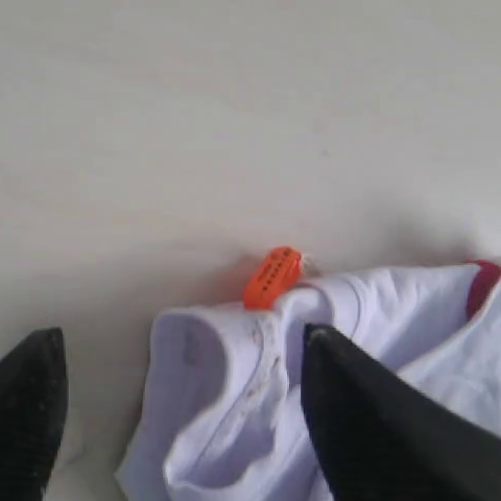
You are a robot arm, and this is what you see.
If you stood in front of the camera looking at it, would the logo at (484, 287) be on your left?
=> Yes
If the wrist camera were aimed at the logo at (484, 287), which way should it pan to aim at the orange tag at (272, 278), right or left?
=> Left
